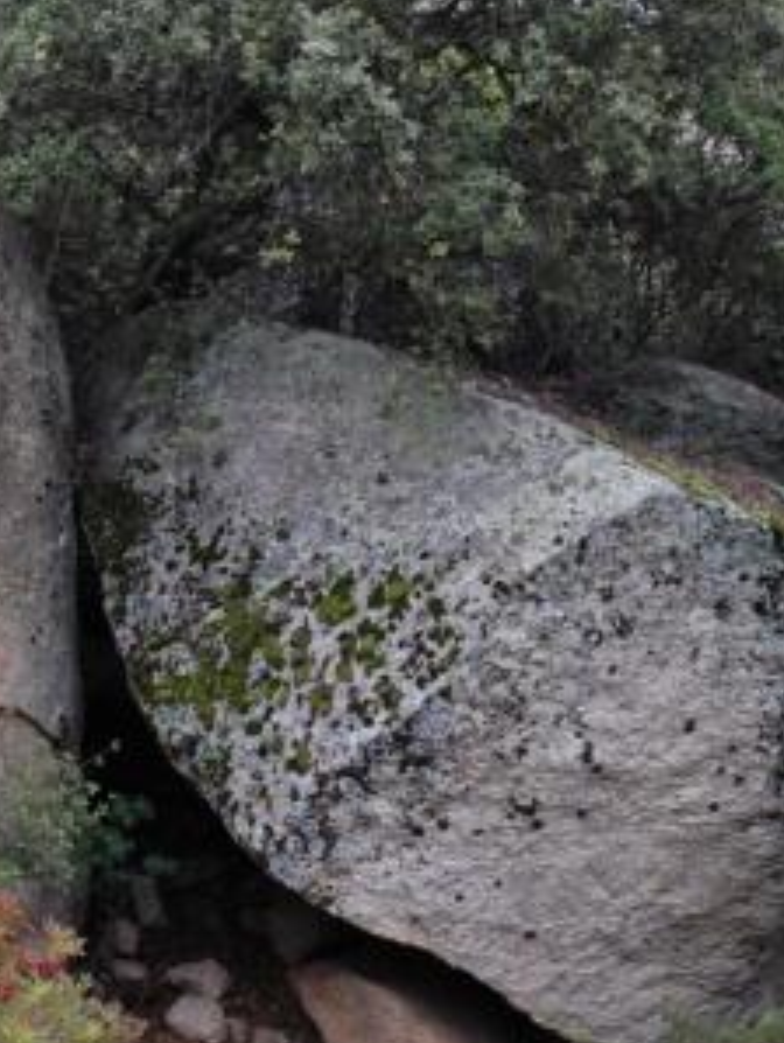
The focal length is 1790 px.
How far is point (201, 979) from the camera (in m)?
8.180
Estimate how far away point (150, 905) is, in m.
8.547
